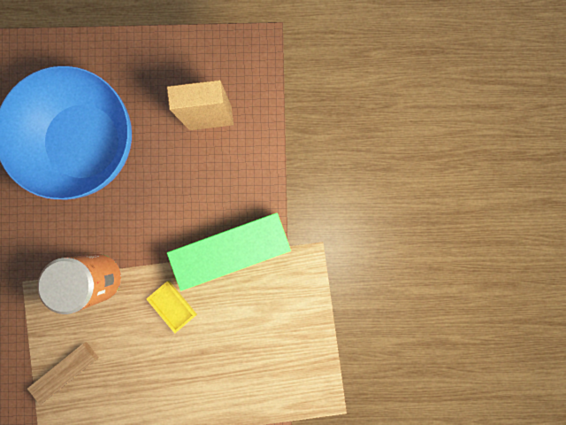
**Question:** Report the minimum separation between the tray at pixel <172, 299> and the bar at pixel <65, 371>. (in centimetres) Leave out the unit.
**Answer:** 11.6

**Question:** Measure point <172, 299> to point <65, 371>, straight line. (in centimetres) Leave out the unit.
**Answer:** 19.0

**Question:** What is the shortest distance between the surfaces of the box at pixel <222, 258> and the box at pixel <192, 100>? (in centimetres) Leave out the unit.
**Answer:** 15.6

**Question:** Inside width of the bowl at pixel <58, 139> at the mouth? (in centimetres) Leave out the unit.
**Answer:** 18.7

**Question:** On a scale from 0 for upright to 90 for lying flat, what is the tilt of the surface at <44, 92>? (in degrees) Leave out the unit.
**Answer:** 34

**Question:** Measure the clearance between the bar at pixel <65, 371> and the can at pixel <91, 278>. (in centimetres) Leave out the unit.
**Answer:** 6.3

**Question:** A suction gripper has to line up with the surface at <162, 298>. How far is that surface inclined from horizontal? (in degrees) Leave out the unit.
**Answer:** 0

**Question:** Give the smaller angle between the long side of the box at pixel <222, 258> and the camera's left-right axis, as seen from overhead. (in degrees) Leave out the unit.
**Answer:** 20

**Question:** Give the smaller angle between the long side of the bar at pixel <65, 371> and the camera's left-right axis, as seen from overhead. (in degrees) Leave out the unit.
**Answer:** 39

